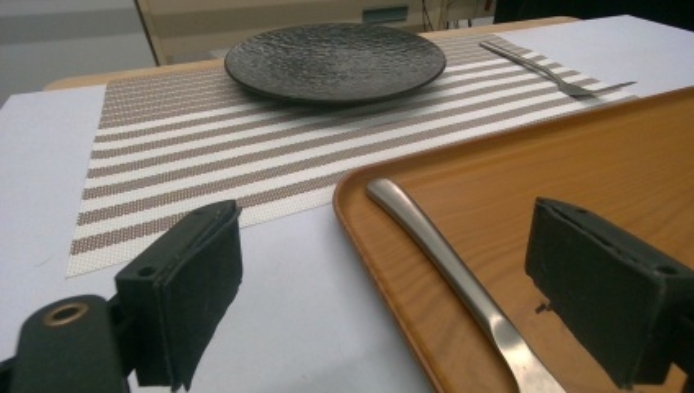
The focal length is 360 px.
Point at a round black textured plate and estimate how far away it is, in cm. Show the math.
Position in the image: (331, 63)
Endpoints: (225, 63), (444, 63)
Apparent size = 444 - 225 = 219 px
Physical size ≈ 19.9 cm
Distance = focal length * physical size / apparent size = 360 * 19.9 / 219 = 32.7 cm
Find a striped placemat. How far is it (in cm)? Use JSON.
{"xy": [200, 143], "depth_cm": 25.7}
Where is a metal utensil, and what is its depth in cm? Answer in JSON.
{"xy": [529, 372], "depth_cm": 12.7}
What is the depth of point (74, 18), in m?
1.060
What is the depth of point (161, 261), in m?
0.067
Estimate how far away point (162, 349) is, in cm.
6.4
